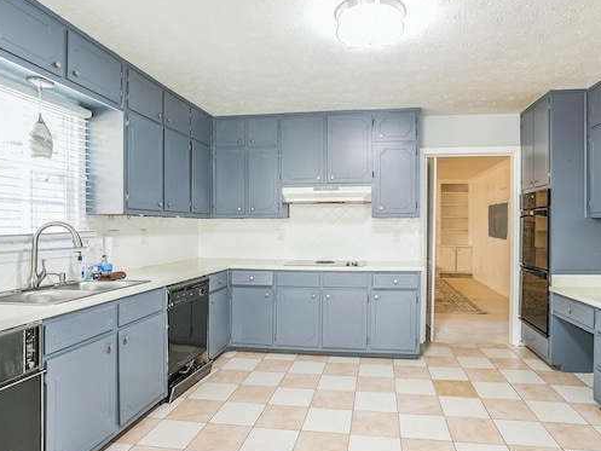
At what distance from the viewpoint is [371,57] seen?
255 cm

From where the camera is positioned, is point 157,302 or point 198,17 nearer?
point 198,17

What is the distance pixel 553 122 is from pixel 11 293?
410 cm

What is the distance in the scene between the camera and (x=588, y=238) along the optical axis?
3.01 metres

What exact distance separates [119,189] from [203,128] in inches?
56.4

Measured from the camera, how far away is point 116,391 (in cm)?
228

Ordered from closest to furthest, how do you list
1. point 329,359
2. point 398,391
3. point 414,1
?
point 414,1 → point 398,391 → point 329,359

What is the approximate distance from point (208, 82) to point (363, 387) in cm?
277

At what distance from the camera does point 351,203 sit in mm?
4075

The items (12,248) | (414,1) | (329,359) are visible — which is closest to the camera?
(414,1)

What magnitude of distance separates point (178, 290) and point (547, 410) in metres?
2.76

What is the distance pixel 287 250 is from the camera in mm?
4284

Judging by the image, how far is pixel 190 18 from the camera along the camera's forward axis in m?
2.18

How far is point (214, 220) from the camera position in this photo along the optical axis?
4.50 metres

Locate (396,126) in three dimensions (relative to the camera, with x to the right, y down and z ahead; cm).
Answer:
(96, -99, 367)

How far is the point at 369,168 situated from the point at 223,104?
157 centimetres

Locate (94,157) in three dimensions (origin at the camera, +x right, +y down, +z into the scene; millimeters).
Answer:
(-1478, -491, 2858)

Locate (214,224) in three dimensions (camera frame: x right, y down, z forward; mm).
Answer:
(-992, -14, 4507)

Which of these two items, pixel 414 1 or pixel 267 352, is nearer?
pixel 414 1

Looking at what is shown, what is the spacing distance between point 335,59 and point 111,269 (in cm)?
222

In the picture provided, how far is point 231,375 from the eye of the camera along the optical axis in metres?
3.24

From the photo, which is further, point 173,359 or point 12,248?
point 173,359

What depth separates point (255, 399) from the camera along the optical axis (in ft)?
9.12
